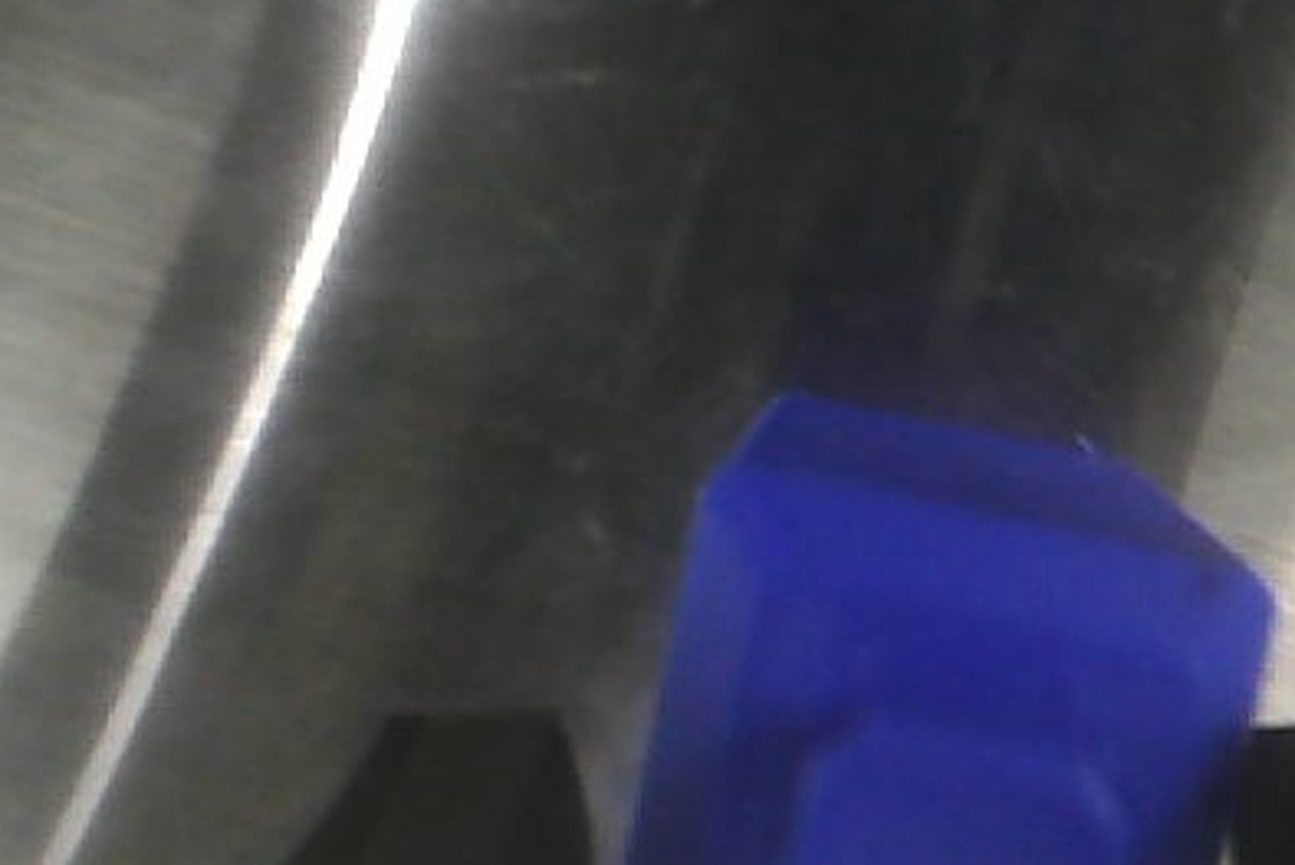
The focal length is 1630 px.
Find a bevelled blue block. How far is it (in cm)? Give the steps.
Location: (967, 662)
Endpoints: (661, 703), (1224, 821)
Size in the image = √((1224 - 661)² + (821 - 703)²) = 575 px
Actual size ≈ 4.1 cm
Depth = focal length · actual size / size in the image = 1630 · 4.1 / 575 = 11.6 cm
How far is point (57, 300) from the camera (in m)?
0.190
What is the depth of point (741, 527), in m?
0.127
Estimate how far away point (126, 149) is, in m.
0.189
